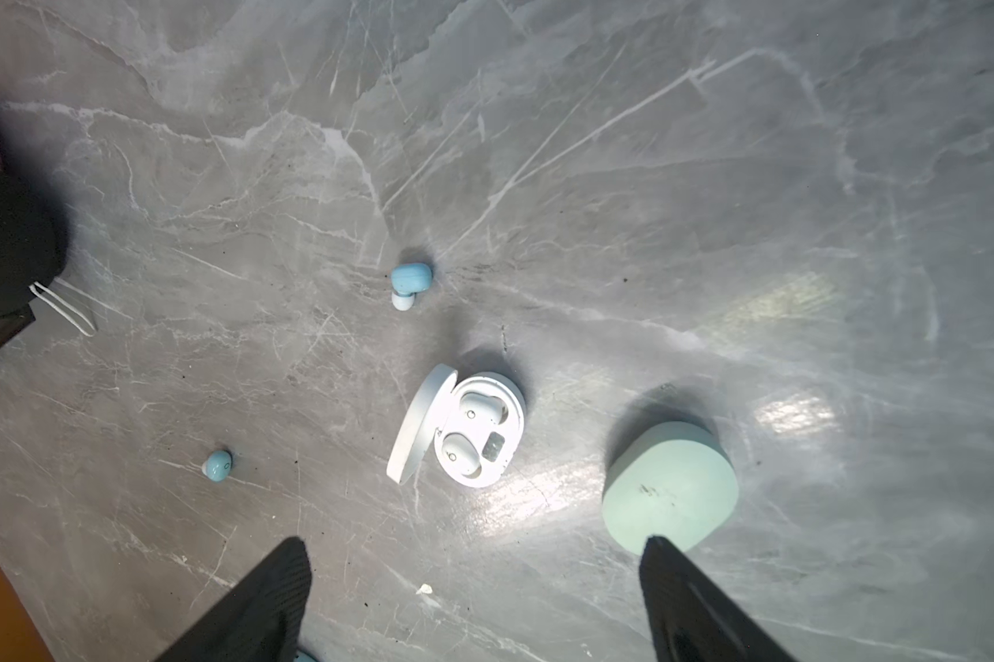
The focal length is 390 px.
In this gripper camera view, is the closed mint case at (670, 485) narrow enough to fit between fingers that open to 10 centimeters? (Y/N)

Y

hey, in this photo is the white charging case at (460, 428) on the left or right side of the closed mint case at (670, 485)?

left

